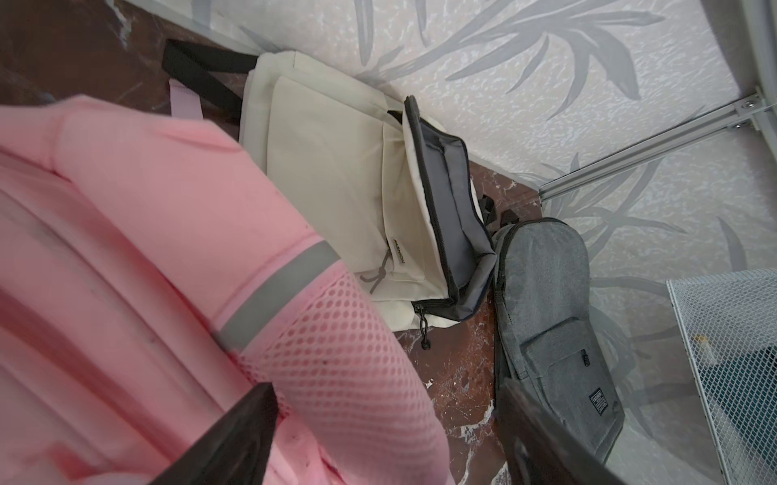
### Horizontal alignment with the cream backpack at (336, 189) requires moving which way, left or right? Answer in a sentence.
With respect to the fingers, the cream backpack at (336, 189) is located on the left.

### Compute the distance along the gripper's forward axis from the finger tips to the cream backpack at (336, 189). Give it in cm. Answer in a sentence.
The forward offset of the cream backpack at (336, 189) from the gripper's fingertips along the gripper's pointing direction is 26.9 centimeters.

